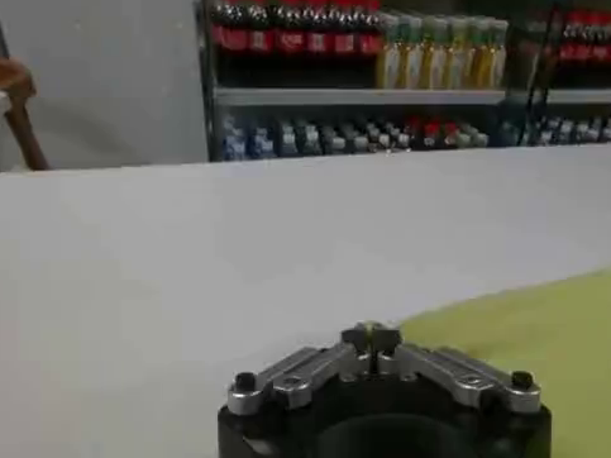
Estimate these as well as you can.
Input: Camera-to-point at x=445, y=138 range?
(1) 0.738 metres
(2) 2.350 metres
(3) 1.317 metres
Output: 3
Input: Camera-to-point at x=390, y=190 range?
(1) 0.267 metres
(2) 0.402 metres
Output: 2
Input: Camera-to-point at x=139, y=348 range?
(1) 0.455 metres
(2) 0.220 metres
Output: 2
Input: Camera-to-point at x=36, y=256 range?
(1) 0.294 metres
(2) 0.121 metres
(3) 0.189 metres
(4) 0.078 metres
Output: 1
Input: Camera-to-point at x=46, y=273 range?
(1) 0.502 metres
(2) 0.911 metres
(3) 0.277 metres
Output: 3
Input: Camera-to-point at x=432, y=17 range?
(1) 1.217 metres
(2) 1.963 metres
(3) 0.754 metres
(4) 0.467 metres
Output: 1
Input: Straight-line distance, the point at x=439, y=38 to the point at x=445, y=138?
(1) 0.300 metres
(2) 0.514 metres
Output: 1
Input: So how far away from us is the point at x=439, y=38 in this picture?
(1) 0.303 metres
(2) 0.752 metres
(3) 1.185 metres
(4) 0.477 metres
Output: 3
